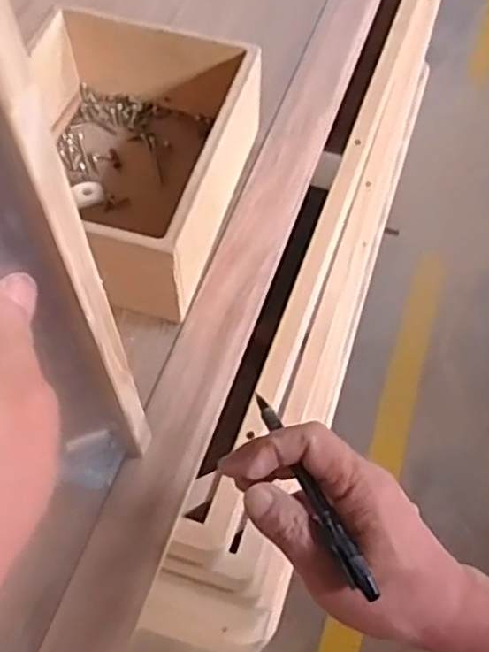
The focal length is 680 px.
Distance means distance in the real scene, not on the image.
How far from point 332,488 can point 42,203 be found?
0.202m

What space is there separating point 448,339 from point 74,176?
1.231 metres

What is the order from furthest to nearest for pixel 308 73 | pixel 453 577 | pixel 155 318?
pixel 308 73
pixel 155 318
pixel 453 577

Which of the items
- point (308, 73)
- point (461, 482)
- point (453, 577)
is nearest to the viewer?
point (453, 577)

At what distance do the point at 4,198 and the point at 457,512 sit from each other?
59.71 inches

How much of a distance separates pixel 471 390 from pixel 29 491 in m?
1.520

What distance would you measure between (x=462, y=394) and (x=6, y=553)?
1524 mm

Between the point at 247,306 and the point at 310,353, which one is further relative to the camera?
the point at 310,353

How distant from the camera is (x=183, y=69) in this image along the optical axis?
567mm

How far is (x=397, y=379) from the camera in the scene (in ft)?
5.299

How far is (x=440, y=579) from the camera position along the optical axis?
0.338 meters

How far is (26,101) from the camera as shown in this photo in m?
0.213

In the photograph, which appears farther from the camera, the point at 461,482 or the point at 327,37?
the point at 461,482

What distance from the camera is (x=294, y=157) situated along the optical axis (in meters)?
0.605

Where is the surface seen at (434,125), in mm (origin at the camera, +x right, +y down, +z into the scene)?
(585, -613, 2102)

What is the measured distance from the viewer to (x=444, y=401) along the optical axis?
160.6 centimetres

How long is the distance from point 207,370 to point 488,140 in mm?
1864

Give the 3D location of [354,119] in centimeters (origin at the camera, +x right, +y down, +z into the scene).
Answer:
(12.0, -22.4, 75.3)

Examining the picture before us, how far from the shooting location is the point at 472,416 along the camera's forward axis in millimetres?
1594

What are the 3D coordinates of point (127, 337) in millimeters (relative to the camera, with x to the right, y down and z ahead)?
(-86, 9, 506)

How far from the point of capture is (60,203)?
0.820 feet

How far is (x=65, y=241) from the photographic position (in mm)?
265

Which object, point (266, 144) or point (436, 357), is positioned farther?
point (436, 357)
